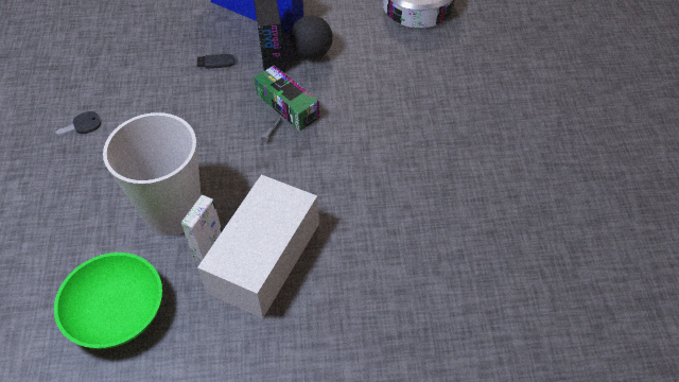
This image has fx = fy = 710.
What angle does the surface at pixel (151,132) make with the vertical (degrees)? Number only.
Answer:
7
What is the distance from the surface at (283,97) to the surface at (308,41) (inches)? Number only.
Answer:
3.1
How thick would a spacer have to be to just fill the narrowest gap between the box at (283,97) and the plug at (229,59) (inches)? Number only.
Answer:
2.1
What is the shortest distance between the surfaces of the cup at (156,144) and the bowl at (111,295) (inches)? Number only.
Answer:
1.4
